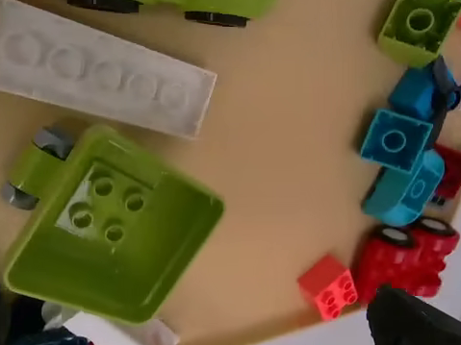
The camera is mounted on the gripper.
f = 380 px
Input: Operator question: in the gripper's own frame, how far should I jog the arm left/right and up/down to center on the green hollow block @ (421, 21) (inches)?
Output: The gripper should go 5.2 inches right and 2.2 inches up.
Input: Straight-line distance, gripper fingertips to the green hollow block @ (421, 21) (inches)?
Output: About 8.2 inches straight-line.
